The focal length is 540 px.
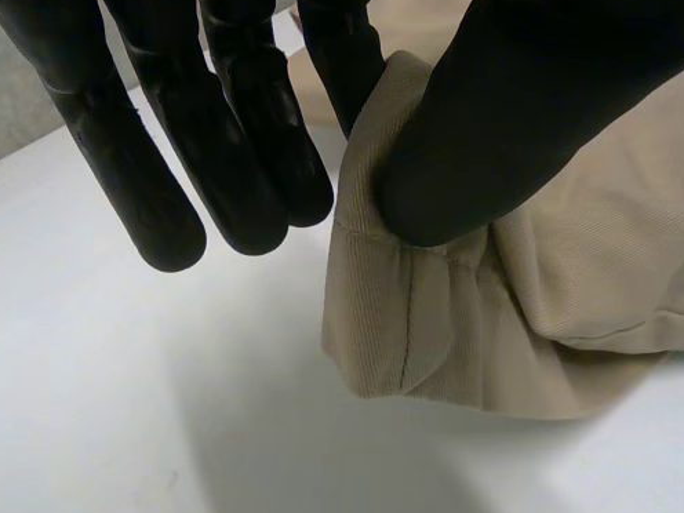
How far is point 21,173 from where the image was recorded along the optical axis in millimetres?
548

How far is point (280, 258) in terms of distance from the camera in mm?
282

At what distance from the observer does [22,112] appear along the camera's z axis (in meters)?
0.61

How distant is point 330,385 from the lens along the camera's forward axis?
214 millimetres

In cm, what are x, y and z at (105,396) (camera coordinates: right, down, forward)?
(-11.0, 6.5, 24.4)

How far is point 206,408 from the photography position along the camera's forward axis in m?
0.22

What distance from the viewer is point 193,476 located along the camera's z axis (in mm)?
199

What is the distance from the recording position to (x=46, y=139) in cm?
61.7

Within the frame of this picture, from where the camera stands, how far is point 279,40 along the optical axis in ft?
1.99

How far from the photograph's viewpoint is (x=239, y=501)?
18.7 centimetres
